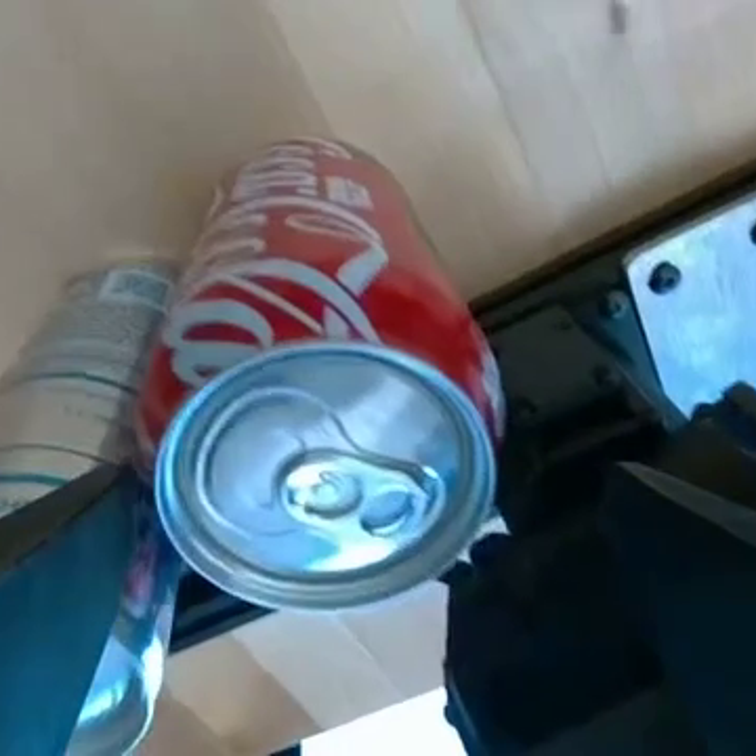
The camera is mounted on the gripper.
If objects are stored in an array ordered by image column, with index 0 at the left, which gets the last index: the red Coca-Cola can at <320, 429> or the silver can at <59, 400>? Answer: the red Coca-Cola can
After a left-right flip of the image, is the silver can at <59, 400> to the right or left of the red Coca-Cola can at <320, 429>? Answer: right
